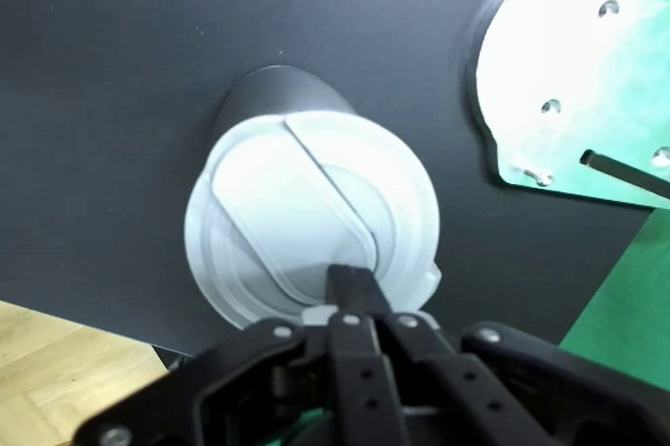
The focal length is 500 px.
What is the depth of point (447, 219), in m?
0.419
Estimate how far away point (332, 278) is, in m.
0.157
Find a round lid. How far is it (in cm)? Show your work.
Position in the image: (312, 196)
Opposite edges: (185, 228), (436, 202)
Size in the image = sqrt((436 - 185)**2 + (228 - 202)**2) = 252 px
Physical size ~ 8.6 cm
Distance = focal length * physical size / size in the image = 500 * 8.6 / 252 = 17.1 cm
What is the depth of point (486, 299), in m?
0.450
